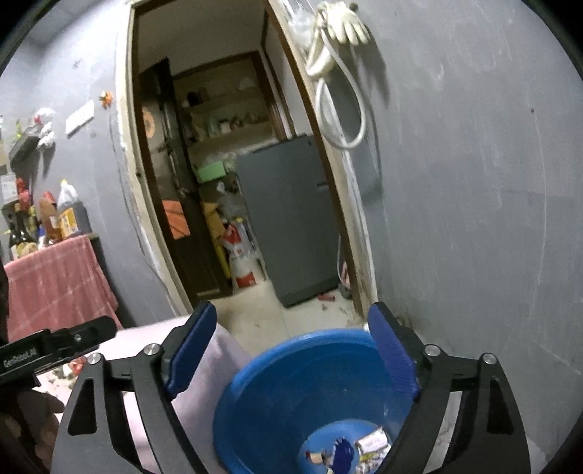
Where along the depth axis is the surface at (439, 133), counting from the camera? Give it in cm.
39.2 centimetres
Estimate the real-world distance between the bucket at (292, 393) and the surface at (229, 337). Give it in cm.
15.5 centimetres
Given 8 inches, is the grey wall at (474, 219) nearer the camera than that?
no
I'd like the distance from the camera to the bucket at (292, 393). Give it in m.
0.336 metres
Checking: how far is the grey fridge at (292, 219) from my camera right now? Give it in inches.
43.9 inches
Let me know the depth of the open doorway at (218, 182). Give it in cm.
165.3 centimetres
